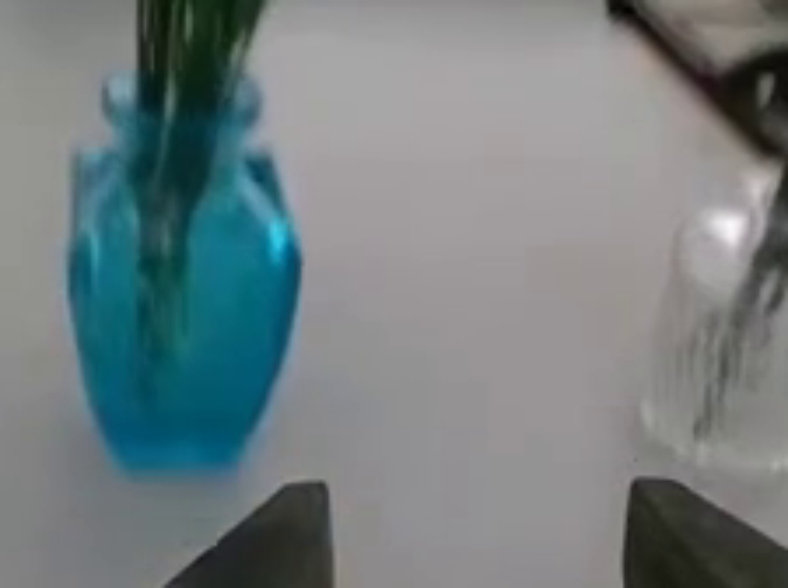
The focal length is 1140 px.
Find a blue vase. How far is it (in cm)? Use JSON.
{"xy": [183, 246], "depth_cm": 32.8}
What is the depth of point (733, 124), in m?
0.658
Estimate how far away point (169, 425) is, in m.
0.359
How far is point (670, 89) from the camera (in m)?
0.691
